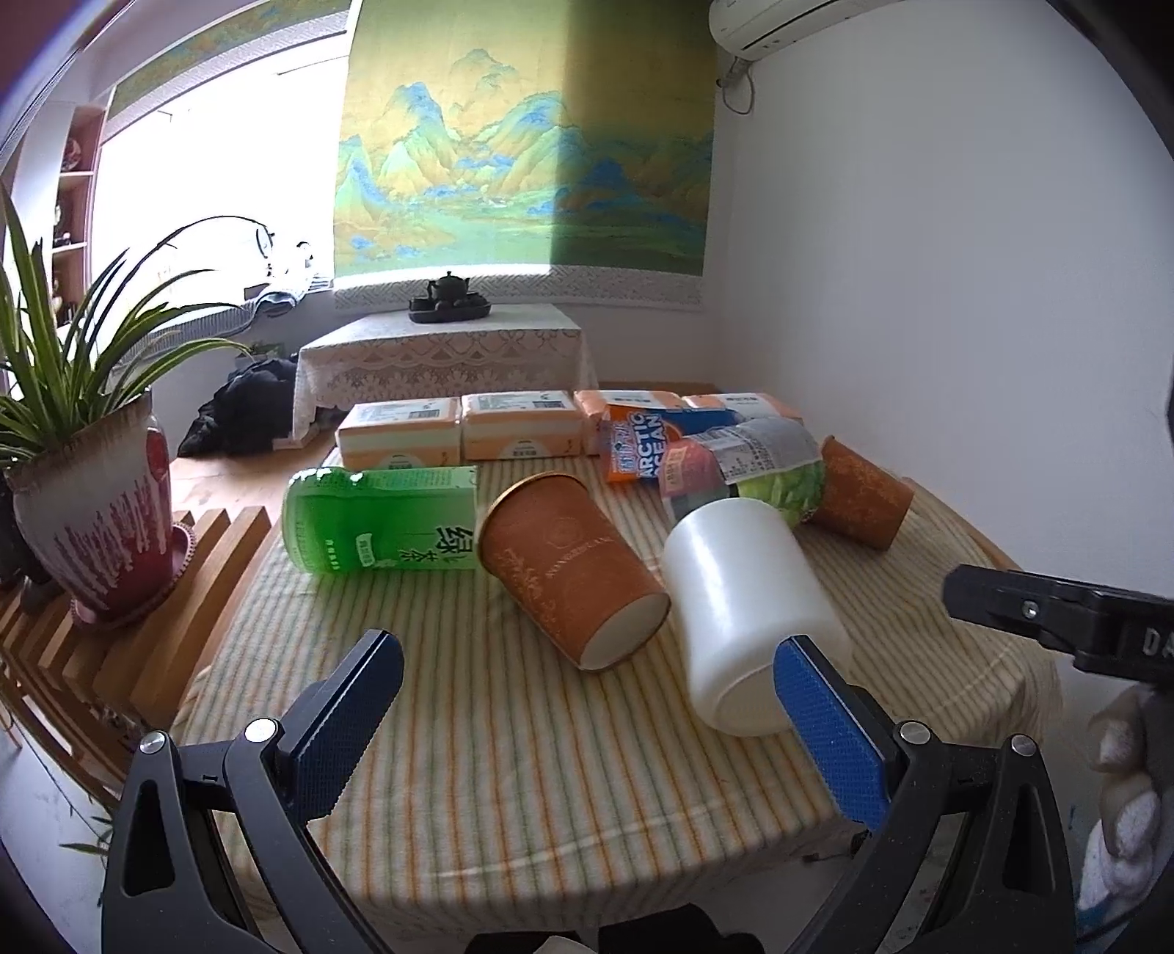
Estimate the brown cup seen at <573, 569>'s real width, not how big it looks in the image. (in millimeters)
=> Just about 60 millimeters.
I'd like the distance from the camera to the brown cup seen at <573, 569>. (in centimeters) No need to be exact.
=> Roughly 20 centimeters.
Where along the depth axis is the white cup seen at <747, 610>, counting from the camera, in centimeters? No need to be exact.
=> Around 16 centimeters.
